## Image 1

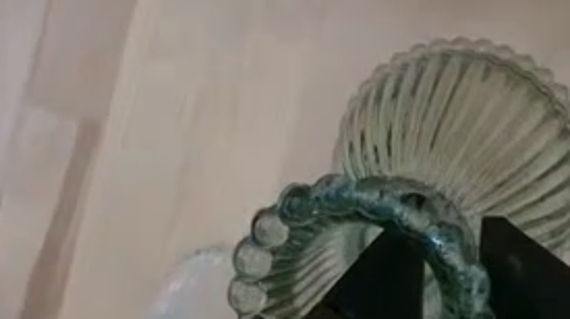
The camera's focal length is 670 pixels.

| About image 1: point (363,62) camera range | 12 inches. |
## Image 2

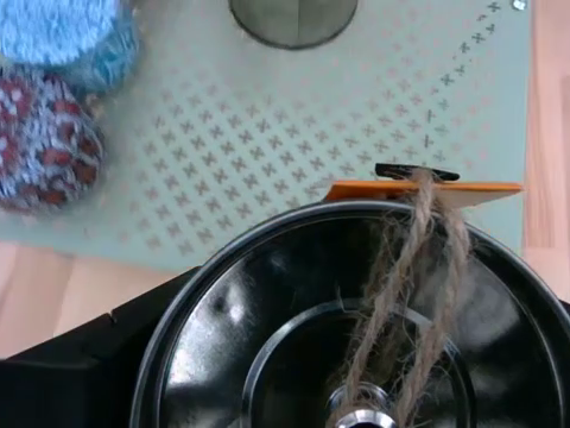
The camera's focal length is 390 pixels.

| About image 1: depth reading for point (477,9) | 12 inches. |
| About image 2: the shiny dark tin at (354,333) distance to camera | 3 inches. |
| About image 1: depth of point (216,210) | 13 inches. |
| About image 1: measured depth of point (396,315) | 3 inches. |
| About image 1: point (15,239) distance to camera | 14 inches. |
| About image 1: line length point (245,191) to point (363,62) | 3 inches. |
